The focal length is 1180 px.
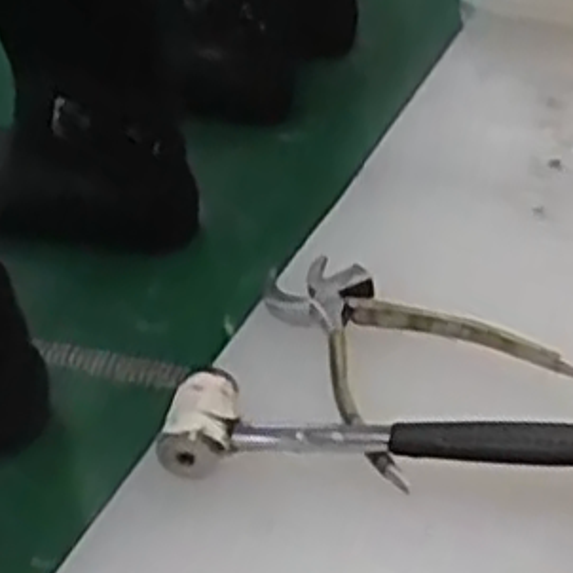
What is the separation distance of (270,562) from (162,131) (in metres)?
0.333

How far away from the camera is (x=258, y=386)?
678 millimetres

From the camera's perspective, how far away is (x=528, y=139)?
2.618 ft

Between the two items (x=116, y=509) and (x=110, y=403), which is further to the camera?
(x=110, y=403)

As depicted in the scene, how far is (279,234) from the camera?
102.4 centimetres

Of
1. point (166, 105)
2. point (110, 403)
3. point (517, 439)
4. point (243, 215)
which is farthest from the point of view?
point (243, 215)

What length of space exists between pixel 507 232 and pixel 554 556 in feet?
0.887

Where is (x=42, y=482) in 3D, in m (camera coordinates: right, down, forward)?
(-0.140, 0.113, 0.691)

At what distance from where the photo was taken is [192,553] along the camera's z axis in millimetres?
568

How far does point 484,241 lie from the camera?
0.773m

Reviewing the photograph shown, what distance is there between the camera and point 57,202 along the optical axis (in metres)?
0.870

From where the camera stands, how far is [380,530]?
0.552 m

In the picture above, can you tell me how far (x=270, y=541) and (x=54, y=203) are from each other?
39.1cm

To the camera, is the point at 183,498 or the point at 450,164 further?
the point at 450,164

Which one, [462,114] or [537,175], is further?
[462,114]

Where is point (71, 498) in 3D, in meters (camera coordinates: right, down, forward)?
(-0.126, 0.124, 0.700)

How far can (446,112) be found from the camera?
83.6 centimetres

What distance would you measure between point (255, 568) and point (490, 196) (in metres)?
0.298

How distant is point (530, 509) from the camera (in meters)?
0.530

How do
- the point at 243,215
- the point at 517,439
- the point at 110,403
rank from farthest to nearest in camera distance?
the point at 243,215 > the point at 110,403 > the point at 517,439

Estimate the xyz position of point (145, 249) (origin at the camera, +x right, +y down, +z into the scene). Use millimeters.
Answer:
(-99, -26, 847)

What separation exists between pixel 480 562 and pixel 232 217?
0.536 m

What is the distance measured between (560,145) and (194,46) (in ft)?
1.131
